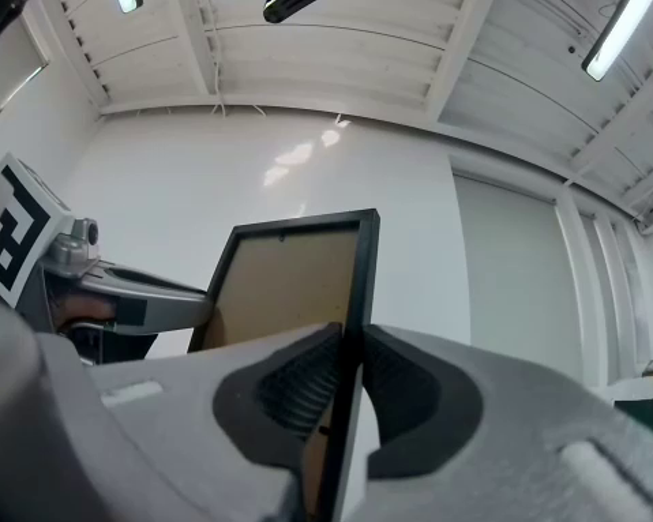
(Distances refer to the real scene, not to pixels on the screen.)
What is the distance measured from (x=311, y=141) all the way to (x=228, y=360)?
1600 millimetres

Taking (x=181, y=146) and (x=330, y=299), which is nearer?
(x=330, y=299)

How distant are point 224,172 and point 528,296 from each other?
2460 millimetres

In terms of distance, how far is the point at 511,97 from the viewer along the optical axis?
3.022 ft

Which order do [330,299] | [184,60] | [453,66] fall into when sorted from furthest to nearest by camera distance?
[184,60] → [453,66] → [330,299]

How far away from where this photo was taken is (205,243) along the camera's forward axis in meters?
1.153

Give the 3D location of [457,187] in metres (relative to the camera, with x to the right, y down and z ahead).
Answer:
(1.102, -0.595, 1.452)

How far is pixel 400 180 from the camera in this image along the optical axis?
4.200 feet

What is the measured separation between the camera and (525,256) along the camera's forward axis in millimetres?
1276

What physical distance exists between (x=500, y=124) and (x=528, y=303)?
5.102 ft

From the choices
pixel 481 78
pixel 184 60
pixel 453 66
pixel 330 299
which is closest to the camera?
pixel 330 299

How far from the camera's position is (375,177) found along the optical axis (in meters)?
1.285

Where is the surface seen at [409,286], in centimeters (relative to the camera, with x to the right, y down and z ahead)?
(45.0, 15.1, 108.0)

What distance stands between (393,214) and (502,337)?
3.750 ft

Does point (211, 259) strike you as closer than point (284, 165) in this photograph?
Yes

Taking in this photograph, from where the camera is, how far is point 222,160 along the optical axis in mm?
1331

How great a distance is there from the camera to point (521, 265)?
1.256 metres

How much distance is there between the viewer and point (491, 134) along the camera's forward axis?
4.053 feet

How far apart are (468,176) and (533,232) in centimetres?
83.5

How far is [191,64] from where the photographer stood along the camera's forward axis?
1039 mm

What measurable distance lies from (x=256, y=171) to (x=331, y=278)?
140.9 cm

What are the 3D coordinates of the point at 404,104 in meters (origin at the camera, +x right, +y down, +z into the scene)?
(0.627, -1.284, 1.319)
